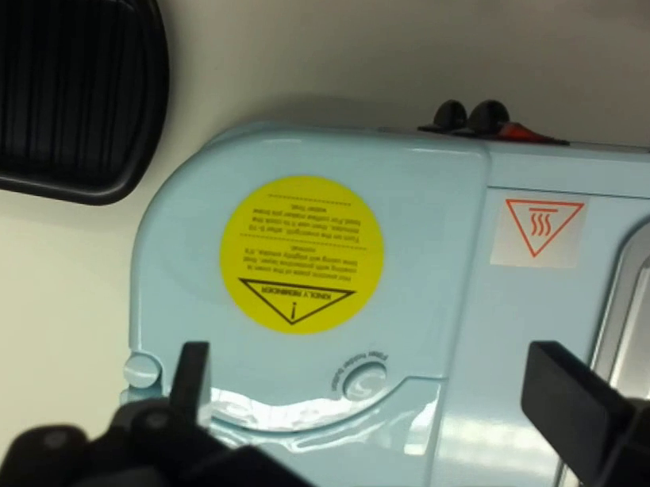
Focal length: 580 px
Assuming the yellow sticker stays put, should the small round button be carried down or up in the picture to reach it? Up
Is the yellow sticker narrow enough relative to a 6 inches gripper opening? Yes
